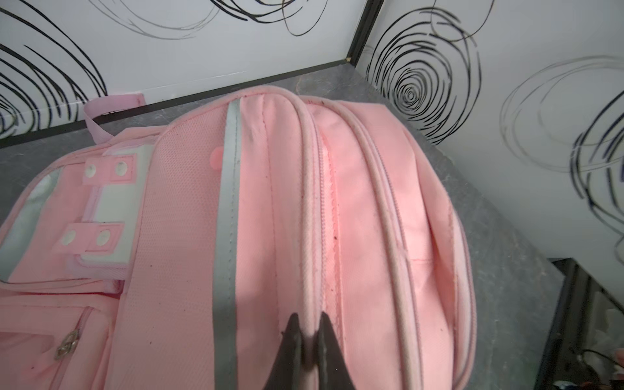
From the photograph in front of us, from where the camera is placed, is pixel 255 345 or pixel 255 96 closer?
pixel 255 345

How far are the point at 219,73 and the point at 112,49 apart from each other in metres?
0.170

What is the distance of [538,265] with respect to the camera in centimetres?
45.3

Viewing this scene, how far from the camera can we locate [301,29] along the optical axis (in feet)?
1.665

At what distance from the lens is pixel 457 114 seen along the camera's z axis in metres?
0.545

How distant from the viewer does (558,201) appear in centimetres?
46.7

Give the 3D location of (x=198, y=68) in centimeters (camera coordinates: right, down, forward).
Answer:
(-21.7, -23.7, 42.3)

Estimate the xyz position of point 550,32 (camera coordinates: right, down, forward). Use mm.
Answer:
(429, -277, 386)

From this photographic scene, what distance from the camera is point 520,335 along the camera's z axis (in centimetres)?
36.7

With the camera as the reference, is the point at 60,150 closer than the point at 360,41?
Yes

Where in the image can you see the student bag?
(182, 219)

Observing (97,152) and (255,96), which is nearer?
(255,96)

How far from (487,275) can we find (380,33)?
24.20 inches

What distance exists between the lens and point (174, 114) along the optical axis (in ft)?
1.282

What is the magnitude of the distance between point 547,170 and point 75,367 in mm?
772

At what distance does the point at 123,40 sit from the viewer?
1.085 feet

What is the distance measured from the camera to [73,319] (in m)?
0.189

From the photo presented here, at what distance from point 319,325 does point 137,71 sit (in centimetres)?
47.7
